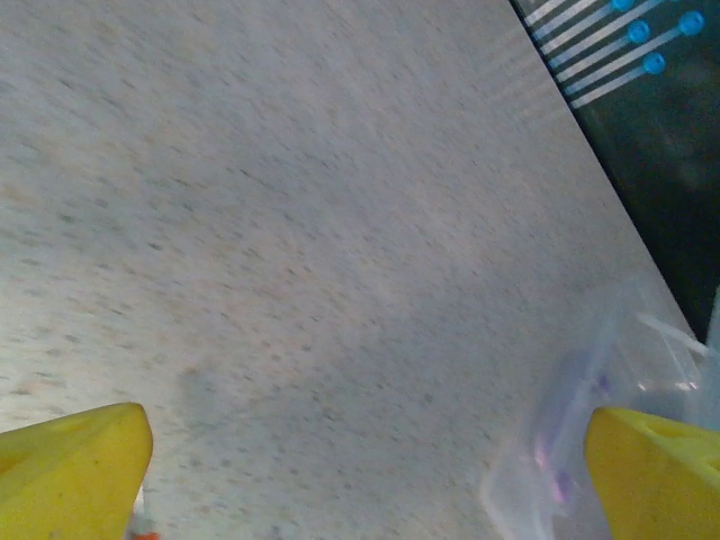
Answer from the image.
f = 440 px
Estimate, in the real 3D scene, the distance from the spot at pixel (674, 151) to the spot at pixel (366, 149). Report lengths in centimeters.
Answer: Roughly 41.2 cm.
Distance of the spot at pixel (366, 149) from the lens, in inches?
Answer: Somewhere near 11.6 in.
